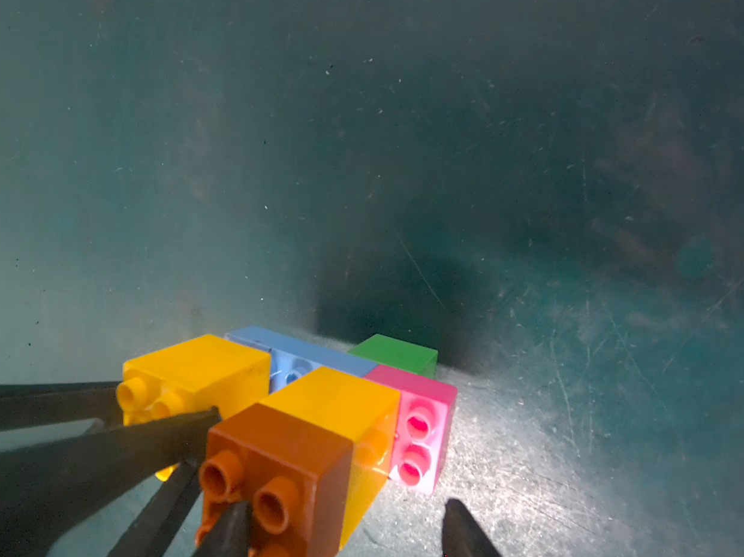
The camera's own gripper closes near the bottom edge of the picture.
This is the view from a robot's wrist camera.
<question>If I want the jaws centered on the orange brick at (276, 462) vertically in the wrist view, how far up or down do I go?
a. up: 2.0 centimeters b. down: 2.0 centimeters</question>
<answer>a</answer>
<question>Find: distance between gripper tips and the yellow cube at (348, 405).</question>
<answer>2.9 centimeters.</answer>
<question>left or right for the orange brick at (276, 462)
a. left b. right</question>
<answer>a</answer>
